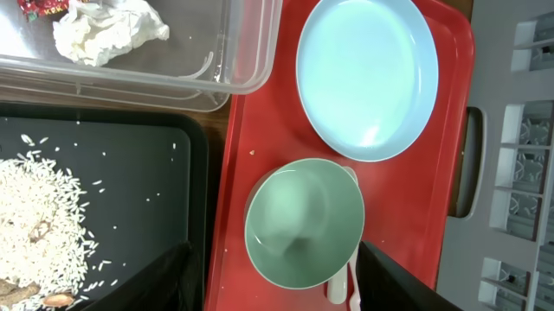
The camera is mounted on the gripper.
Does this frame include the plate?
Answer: Yes
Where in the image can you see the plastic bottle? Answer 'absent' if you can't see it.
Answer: absent
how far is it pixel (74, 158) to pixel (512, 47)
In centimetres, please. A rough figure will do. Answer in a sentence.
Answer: A straight line from pixel (74, 158) to pixel (512, 47) would be 47 cm long.
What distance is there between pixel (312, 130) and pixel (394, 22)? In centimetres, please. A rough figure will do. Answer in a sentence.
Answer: Pixel (312, 130) and pixel (394, 22) sit about 15 cm from each other.
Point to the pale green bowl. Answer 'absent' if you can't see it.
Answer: (303, 219)
